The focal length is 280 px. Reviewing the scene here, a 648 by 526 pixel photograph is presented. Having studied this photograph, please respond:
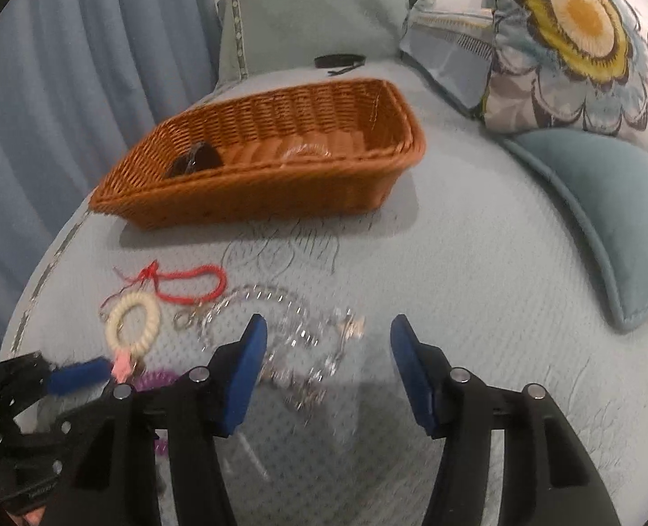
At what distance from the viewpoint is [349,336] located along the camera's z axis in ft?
0.47

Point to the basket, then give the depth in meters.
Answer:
(260, 198), 0.179 meters

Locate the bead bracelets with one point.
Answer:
(297,335)

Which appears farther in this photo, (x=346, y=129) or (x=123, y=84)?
(x=123, y=84)

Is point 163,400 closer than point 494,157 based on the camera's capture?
Yes

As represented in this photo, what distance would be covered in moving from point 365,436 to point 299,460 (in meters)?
0.03

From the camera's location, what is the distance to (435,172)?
24.0 cm

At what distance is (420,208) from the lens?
0.20 metres

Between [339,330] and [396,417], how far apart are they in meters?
0.06

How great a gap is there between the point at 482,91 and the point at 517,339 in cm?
37.5

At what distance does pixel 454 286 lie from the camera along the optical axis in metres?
0.16

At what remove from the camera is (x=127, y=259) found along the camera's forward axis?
0.21 m

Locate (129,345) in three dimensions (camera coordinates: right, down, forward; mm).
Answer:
(-135, 58, 150)

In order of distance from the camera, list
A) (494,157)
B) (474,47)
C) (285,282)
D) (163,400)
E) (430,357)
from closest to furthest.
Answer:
(163,400), (430,357), (285,282), (494,157), (474,47)

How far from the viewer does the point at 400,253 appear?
0.18 meters

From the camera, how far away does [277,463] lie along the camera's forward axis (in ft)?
0.34

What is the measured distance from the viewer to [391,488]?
9.0 cm

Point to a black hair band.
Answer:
(339, 61)

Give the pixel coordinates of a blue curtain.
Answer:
(64, 99)

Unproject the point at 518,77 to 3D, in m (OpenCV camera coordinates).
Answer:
(0.224, -0.213, 0.202)

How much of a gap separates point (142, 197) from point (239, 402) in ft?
0.53
